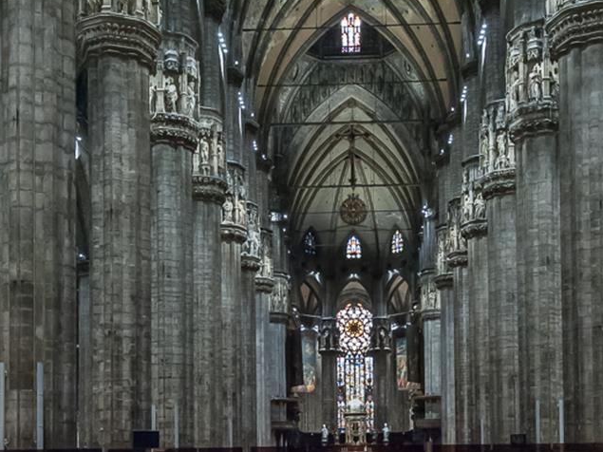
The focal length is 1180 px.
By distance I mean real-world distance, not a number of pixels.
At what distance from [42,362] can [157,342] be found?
1582 centimetres

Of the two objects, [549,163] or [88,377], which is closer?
[88,377]

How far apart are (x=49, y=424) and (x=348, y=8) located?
51953mm

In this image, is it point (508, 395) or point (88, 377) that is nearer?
point (88, 377)

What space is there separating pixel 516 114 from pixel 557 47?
624 cm

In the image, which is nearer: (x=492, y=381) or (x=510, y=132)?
(x=510, y=132)

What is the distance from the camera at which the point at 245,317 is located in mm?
59060

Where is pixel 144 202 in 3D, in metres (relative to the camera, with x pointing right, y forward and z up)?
(-3.92, 29.61, 0.58)

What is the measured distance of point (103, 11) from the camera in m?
29.4

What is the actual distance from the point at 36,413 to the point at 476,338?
105 ft

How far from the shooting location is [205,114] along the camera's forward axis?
4537 cm

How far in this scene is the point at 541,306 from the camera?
3534 cm

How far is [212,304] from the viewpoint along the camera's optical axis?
4409 cm

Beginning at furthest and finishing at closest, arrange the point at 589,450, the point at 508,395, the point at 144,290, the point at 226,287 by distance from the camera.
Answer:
the point at 226,287, the point at 508,395, the point at 144,290, the point at 589,450

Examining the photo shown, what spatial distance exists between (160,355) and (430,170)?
143 ft

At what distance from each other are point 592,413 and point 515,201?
16007 millimetres

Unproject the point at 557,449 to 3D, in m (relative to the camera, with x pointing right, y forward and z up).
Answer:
(5.82, 26.78, -5.07)

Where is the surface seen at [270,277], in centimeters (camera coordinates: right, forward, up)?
(-179, 6757, -295)

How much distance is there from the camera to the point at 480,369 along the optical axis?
157 feet

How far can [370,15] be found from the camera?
69479 mm

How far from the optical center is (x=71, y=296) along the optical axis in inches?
836

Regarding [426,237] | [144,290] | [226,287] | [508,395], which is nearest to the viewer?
[144,290]

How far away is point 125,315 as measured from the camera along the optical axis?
2879 cm
